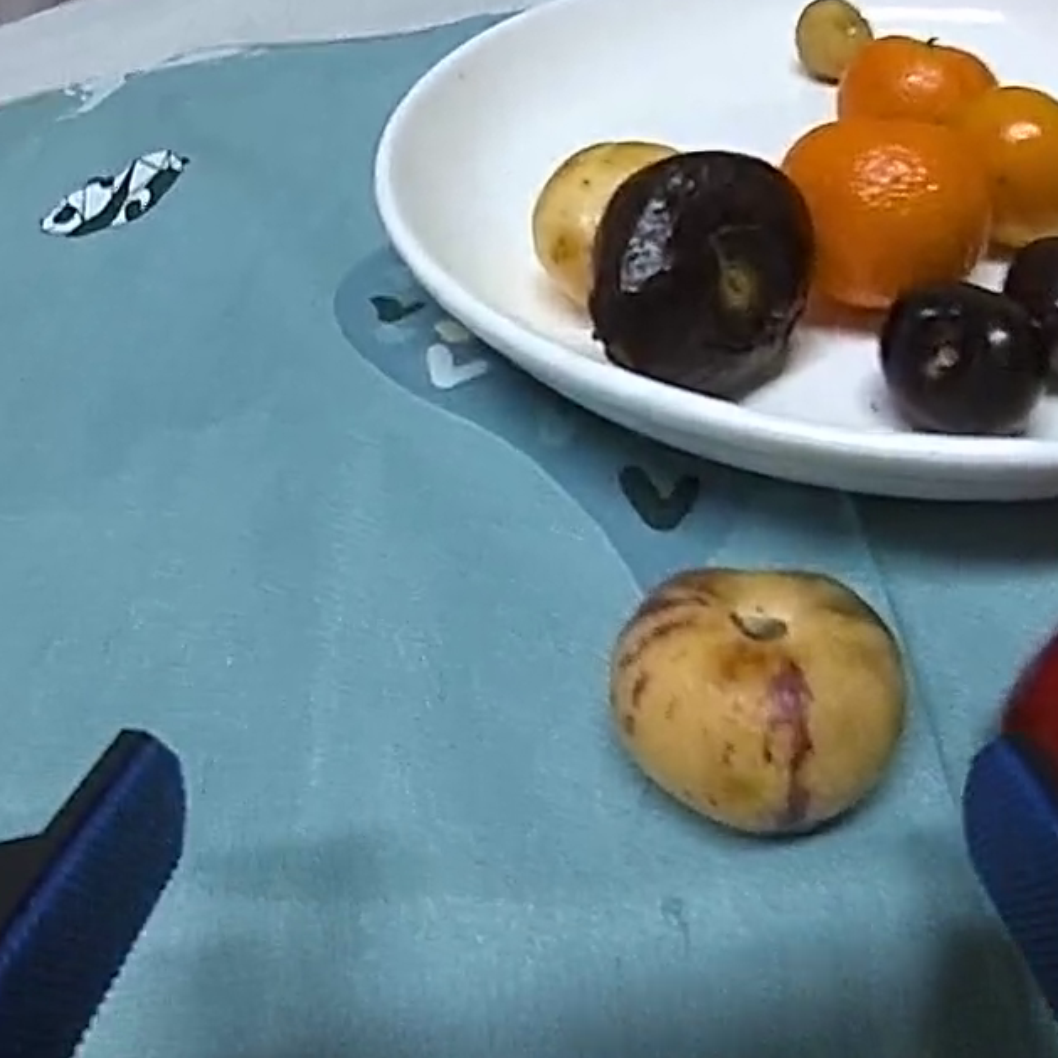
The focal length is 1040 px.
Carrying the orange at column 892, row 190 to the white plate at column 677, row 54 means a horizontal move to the left in the frame.
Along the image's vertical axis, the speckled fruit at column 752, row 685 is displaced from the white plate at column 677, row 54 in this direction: down.
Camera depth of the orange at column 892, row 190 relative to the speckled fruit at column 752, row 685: farther.
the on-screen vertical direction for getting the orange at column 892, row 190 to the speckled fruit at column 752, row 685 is down
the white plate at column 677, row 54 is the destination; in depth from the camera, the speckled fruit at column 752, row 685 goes farther
